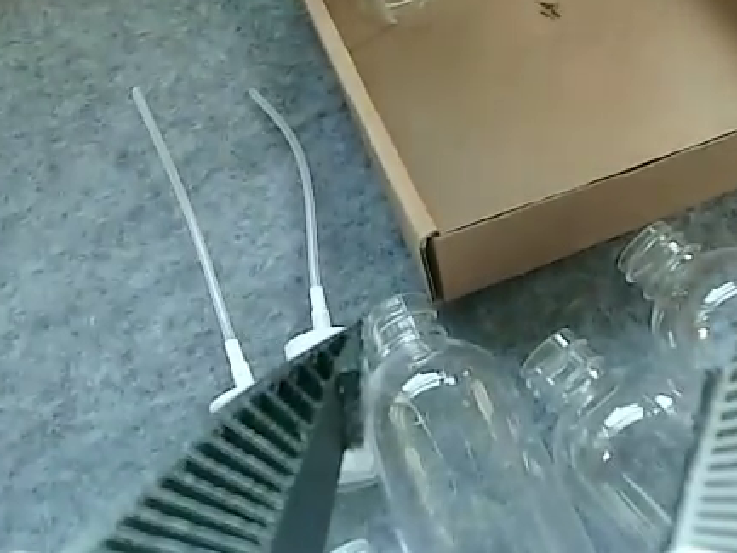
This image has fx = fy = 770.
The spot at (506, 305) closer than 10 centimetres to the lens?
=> no
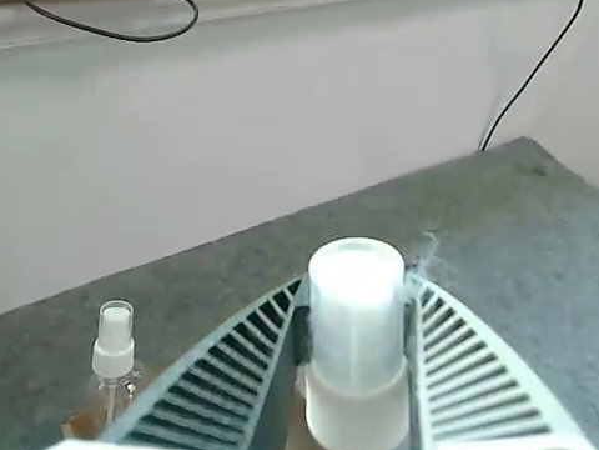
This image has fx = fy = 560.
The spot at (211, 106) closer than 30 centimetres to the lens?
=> no
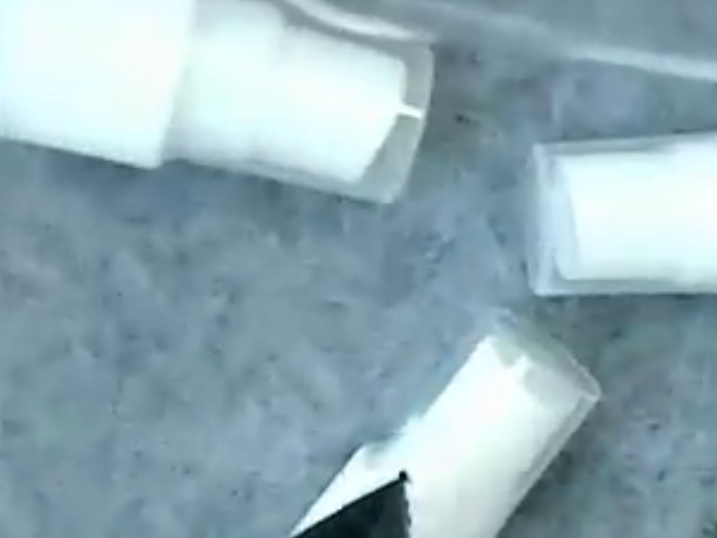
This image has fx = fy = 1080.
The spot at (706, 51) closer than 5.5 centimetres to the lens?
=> no
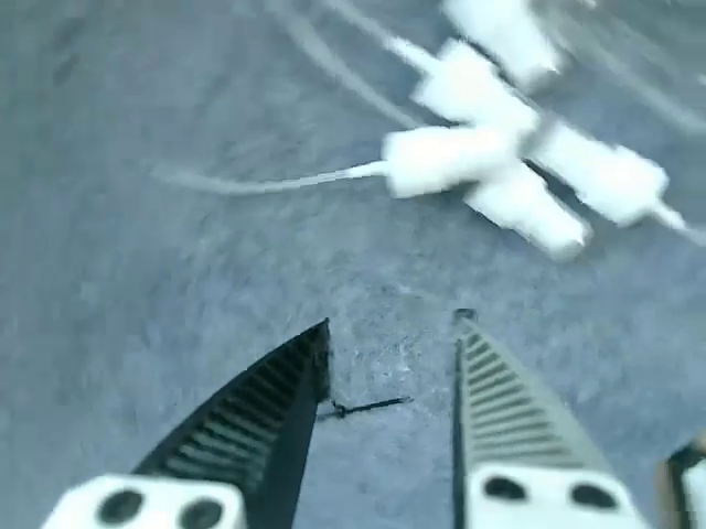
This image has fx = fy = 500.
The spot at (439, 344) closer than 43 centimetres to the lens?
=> yes
